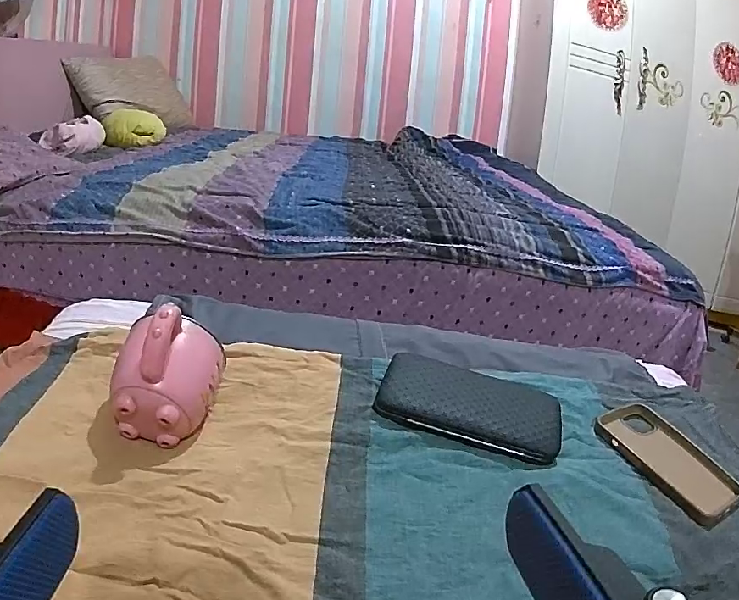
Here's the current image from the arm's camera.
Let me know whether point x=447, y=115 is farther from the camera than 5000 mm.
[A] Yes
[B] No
[B] No

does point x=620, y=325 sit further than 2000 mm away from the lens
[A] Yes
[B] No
[B] No

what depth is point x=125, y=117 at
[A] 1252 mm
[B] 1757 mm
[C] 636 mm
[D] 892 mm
[B] 1757 mm

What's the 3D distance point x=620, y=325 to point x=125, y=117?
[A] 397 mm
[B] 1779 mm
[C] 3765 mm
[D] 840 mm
[B] 1779 mm

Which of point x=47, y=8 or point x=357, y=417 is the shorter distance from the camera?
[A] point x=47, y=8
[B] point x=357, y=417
[B] point x=357, y=417

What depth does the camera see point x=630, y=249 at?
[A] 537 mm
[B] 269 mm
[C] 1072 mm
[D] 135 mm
[C] 1072 mm

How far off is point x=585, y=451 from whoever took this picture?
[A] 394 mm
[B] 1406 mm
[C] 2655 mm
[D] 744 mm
[A] 394 mm

